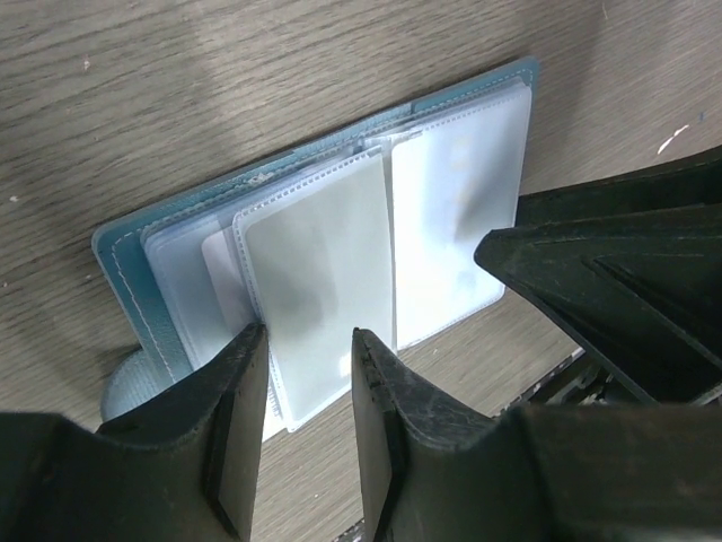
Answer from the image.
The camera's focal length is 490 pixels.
Question: Which lies at a shorter distance from the camera: the spot at pixel (x=419, y=277) or the spot at pixel (x=626, y=281)?
Answer: spot at pixel (x=626, y=281)

Question: How far is the spot at pixel (x=289, y=477) from me, looking through this camera (inches)? A rough figure will do. Just the number.
Answer: 9

Question: Could you work out the distance between the spot at pixel (x=289, y=477) and the spot at pixel (x=232, y=262) (inches)? A rough figure will do. Just the number.
Answer: 5

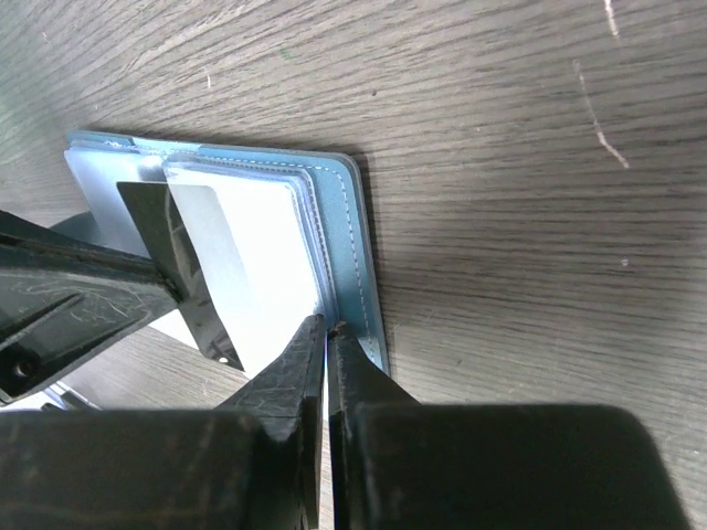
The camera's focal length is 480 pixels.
Question: Which lies at a shorter distance from the camera: the spot at pixel (x=455, y=317) or the spot at pixel (x=594, y=288)?
Answer: spot at pixel (x=594, y=288)

Question: How far is the spot at pixel (x=314, y=367) from me, looking through this camera (inches)? A rough figure will do. Just the number.
Answer: 4

Question: Could you work out the distance between the spot at pixel (x=314, y=367) and the spot at pixel (x=542, y=254) (inches)? A rough figure will do. Just the number.
Answer: 2

